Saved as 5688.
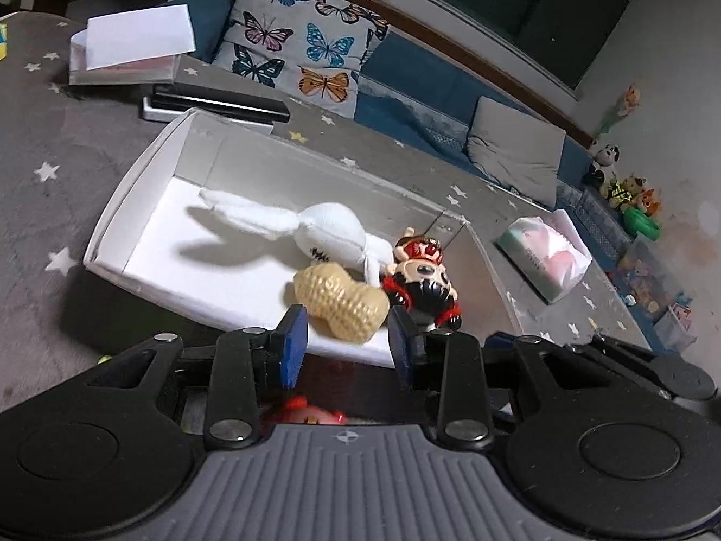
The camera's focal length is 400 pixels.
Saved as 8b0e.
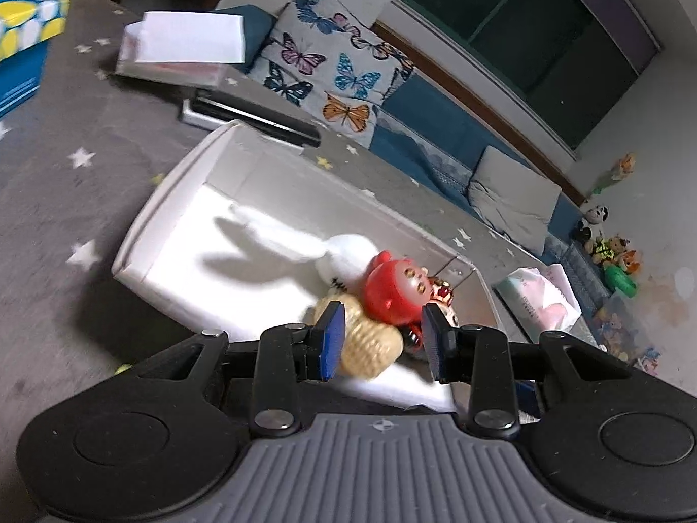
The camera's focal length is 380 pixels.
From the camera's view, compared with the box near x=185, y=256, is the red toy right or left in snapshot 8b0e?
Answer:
Right.
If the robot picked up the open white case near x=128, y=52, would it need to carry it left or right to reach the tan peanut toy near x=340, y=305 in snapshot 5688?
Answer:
Right.
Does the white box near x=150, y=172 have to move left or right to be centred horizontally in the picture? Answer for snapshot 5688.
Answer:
Right.
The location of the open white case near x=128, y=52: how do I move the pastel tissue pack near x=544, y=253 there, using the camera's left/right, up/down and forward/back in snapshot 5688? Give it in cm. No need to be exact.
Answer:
Left 49 cm, up 22 cm, back 15 cm.
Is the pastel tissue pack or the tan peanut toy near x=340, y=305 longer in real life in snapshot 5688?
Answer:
The pastel tissue pack.
